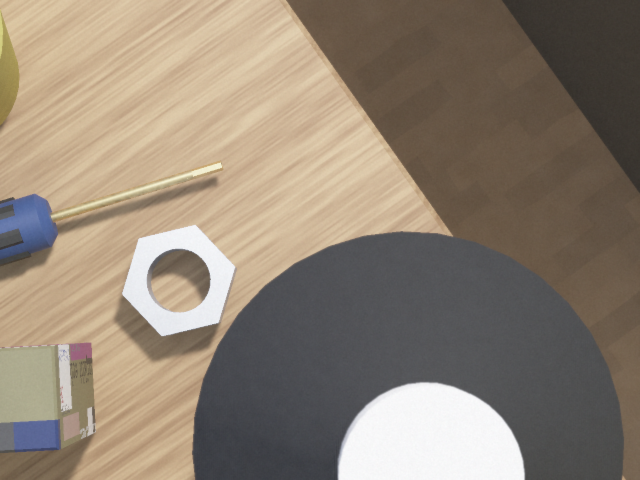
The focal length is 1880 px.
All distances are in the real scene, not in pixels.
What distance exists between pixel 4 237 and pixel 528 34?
2.732 ft

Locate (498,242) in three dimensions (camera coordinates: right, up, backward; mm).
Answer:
(131, -2, -1377)

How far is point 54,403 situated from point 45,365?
0.036 feet

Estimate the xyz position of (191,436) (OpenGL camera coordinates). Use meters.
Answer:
(-0.042, -0.064, -0.614)

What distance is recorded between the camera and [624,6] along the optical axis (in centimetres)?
107.5

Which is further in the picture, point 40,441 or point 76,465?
point 76,465

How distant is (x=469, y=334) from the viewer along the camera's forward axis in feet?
1.141

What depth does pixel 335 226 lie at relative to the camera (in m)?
0.617

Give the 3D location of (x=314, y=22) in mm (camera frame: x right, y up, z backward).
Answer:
(-4, 160, -1384)

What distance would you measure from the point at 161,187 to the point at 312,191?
0.164ft

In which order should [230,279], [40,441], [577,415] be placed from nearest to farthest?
[577,415] < [40,441] < [230,279]

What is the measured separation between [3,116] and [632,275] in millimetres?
840

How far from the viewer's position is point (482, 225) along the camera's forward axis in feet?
4.519

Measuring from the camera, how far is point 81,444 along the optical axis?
614mm

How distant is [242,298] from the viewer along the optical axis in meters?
0.616

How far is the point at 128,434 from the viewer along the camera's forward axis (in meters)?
0.614

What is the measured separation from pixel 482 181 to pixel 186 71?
777 millimetres

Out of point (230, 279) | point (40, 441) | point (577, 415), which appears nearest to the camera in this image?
point (577, 415)

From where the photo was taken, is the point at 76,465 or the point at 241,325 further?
the point at 76,465

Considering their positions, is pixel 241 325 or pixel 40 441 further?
pixel 40 441

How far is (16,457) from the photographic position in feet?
2.013

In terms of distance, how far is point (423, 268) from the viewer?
0.369 metres

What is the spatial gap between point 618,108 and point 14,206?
0.728 m
